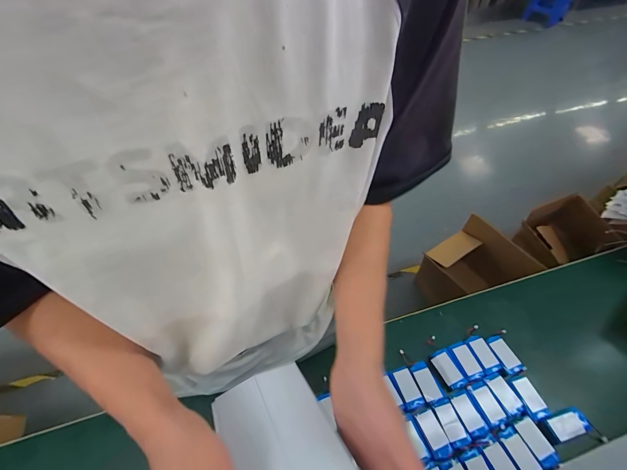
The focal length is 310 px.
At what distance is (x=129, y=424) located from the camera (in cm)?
26.3

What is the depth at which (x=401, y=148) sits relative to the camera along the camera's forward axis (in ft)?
1.130

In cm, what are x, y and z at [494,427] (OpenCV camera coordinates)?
(29.3, 31.1, 49.5)

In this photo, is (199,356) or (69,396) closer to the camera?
(199,356)

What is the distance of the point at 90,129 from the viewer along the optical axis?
0.526ft

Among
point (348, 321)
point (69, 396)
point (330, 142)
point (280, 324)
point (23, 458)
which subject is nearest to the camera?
point (330, 142)

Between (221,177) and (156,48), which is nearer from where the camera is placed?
(156,48)

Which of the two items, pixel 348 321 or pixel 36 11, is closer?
pixel 36 11

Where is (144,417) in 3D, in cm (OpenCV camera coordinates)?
(-14.6, 15.8, 26.4)

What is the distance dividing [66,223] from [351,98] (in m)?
0.203

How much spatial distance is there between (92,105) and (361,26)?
0.160m

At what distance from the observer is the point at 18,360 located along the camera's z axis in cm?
138.7

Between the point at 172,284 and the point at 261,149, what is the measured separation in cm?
14.1

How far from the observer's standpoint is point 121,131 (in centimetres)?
16.7

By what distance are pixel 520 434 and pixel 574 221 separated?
106.7 cm

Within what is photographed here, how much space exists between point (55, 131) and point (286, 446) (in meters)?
0.307

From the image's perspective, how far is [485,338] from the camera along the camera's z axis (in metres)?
0.586

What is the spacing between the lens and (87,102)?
0.152m

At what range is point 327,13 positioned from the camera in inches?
6.94

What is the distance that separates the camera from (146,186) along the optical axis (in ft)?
0.626

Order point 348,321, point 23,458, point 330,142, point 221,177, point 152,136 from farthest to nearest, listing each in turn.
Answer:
point 23,458 → point 348,321 → point 330,142 → point 221,177 → point 152,136

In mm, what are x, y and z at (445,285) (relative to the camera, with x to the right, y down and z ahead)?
(454, 175, 1055)

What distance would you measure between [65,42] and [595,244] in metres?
1.479
